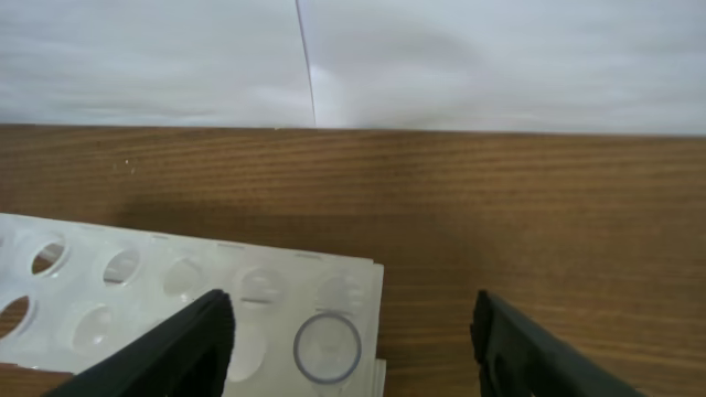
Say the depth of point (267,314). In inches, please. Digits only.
5.2
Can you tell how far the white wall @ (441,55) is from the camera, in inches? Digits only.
9.3
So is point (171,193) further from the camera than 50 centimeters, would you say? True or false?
false
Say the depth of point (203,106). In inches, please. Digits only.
11.2
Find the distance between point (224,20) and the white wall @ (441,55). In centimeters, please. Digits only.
13.9
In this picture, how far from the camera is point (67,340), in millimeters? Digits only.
134
